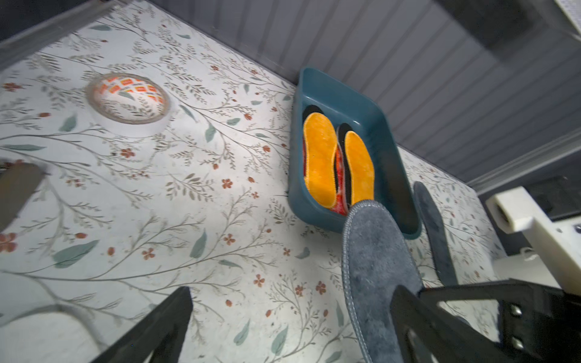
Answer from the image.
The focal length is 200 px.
(1) Adding atmospheric haze in post, where far objects fade toward gray, which of the tape roll at (x=130, y=103) or the fuzzy dark grey-blue foot-shaped insole at (x=378, y=262) would fade more toward gray?
Solution: the tape roll
(2) If I poke the left side of the tape roll at (x=130, y=103), as seen in the image, does it move closer to the orange-yellow insole at (x=319, y=135)?
Solution: yes
(3) If the orange-yellow insole at (x=319, y=135) is the target, is a rightward correction in the camera view the wrong move?
Solution: no
(4) If a visual-servo error is the tape roll at (x=130, y=103)'s pixel position minus the fuzzy dark grey-blue foot-shaped insole at (x=378, y=262)'s, does the x part of that error point right or left?
Solution: left
(5) Rebuilding this photo as paper cutout layers, should the tape roll at (x=130, y=103) be placed behind the fuzzy dark grey-blue foot-shaped insole at (x=378, y=262)?
Solution: yes
